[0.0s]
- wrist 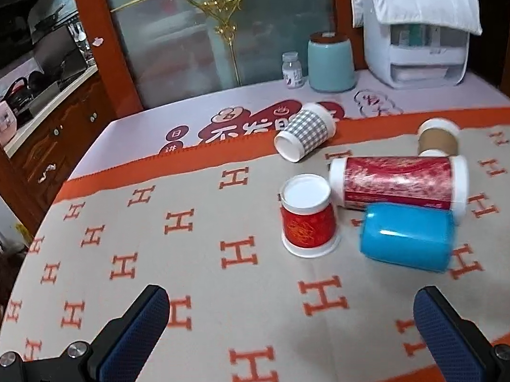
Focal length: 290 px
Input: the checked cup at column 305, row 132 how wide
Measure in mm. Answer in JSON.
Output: {"value_mm": 65}
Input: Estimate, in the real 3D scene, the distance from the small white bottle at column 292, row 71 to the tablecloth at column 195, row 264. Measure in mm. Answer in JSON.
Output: {"value_mm": 532}
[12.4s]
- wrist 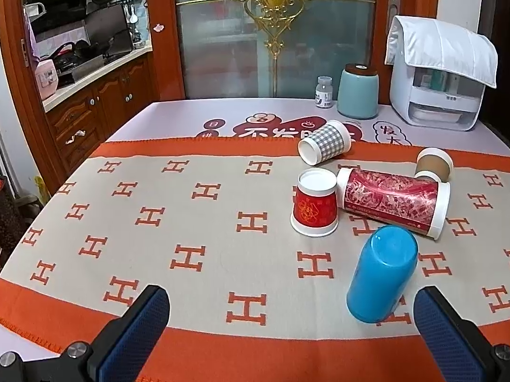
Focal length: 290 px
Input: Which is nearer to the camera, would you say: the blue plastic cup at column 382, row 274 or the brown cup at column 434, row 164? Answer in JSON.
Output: {"value": "blue plastic cup"}
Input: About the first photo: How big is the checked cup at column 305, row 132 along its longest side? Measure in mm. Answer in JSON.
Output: {"value_mm": 108}
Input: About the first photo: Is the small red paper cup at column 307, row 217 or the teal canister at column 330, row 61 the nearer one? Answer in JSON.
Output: {"value": "small red paper cup"}
